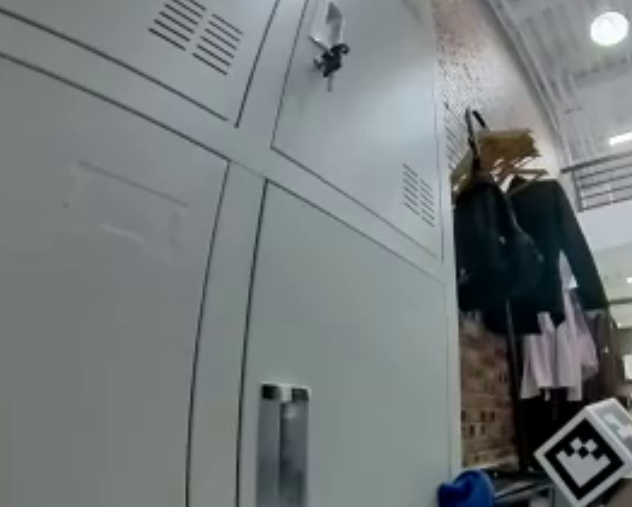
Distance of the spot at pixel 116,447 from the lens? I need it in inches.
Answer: It's 6.2 inches away.
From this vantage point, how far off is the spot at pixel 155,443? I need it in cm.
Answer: Roughly 17.1 centimetres.
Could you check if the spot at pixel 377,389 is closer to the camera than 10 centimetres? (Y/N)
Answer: N
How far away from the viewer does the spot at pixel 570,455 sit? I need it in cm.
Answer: Roughly 21.6 centimetres.
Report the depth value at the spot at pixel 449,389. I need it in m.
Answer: Close to 0.371 metres.
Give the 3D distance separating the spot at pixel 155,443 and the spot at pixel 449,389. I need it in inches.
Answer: Estimated: 12.5 inches.
